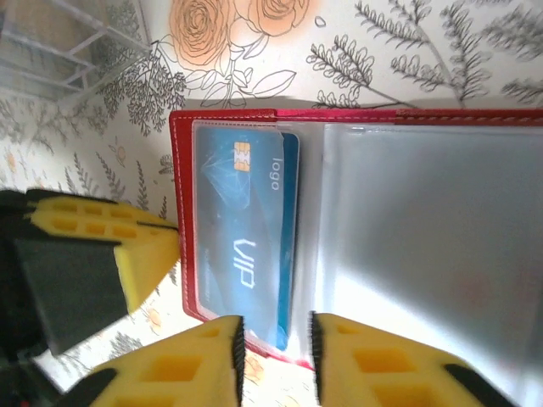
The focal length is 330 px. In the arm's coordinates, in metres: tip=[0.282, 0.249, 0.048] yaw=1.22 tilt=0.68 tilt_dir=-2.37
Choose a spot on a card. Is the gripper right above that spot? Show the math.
Card: pixel (242, 229)
Going straight down, the gripper lands at: (339, 282)
Offset right in the picture ≈ -0.038 m
Offset up in the picture ≈ 0.018 m
Picture right, in the arm's axes = (cos(yaw), sin(yaw)) = (cos(1.22), sin(1.22)) = (0.344, 0.939)
Picture up, in the arm's axes = (-sin(yaw), cos(yaw)) = (-0.939, 0.344)
Move = offset right × picture right + offset up × picture up = -0.038 × (0.344, 0.939) + 0.018 × (-0.939, 0.344) = (-0.030, -0.029) m
New position = tip + move = (0.282, 0.249) + (-0.030, -0.029) = (0.252, 0.220) m
Length of the move = √((-0.030)² + (-0.029)²) = 0.042 m
Lined up (within 0.02 m)? 0.042 ≥ 0.02, so no
